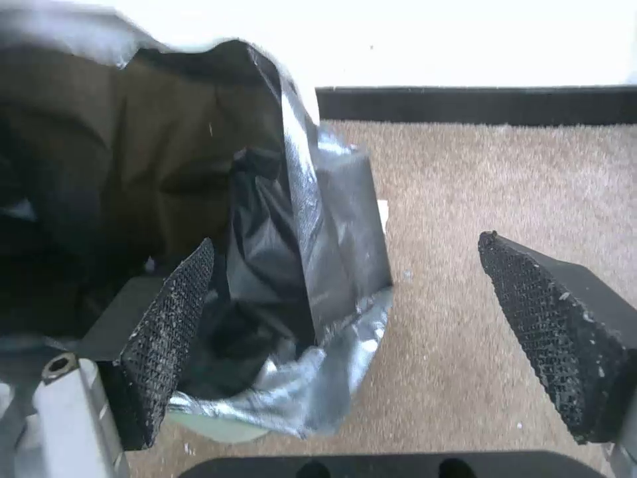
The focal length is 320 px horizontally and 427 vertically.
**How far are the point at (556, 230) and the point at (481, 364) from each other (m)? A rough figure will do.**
Estimated: 0.19 metres.

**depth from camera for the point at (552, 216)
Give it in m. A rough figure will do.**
I'd estimate 0.46 metres.

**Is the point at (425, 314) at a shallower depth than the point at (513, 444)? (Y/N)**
N.

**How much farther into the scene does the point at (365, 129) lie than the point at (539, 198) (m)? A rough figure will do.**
I'd say 0.10 metres.

